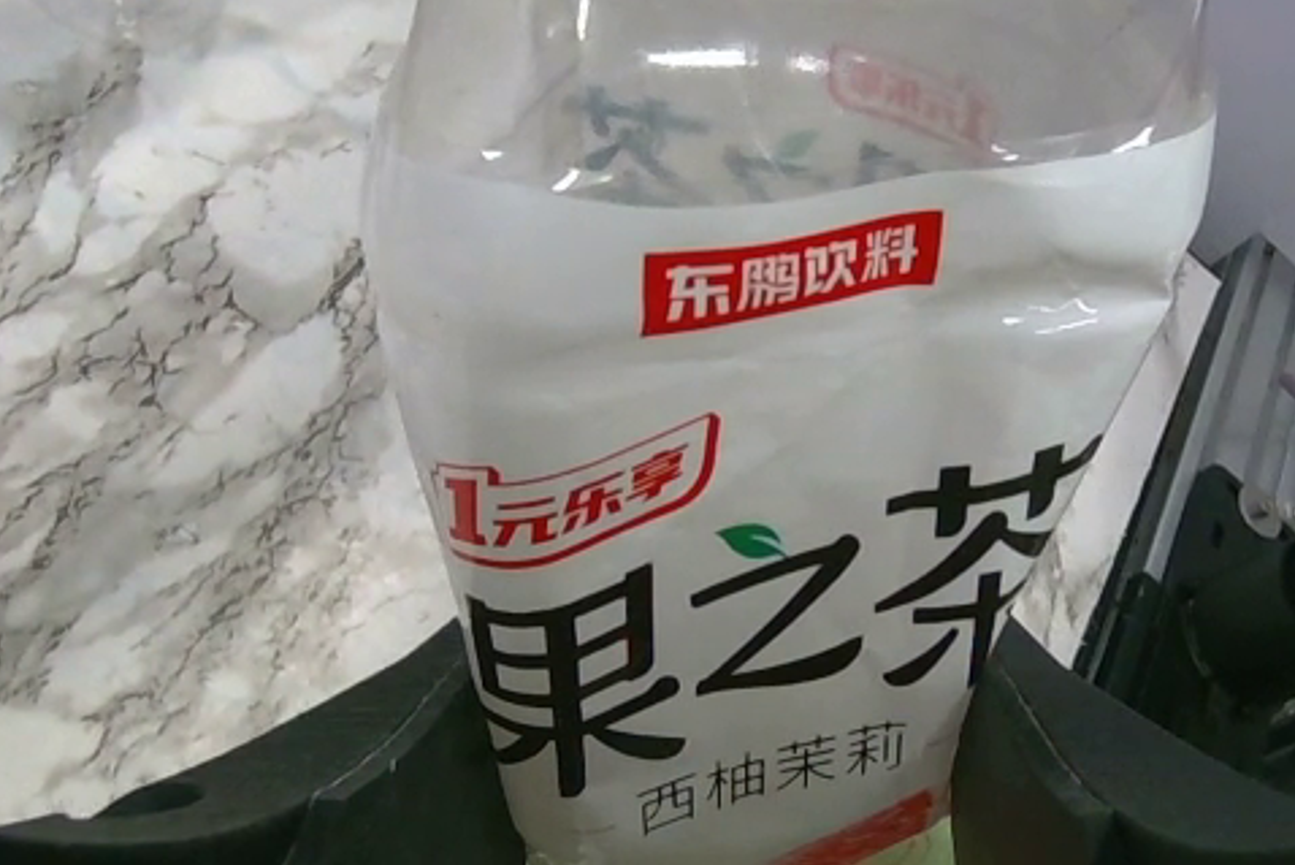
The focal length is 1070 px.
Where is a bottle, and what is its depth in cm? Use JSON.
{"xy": [795, 147], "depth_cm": 7.6}
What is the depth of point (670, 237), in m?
0.072
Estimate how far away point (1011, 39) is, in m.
0.081
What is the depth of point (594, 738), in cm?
10.2
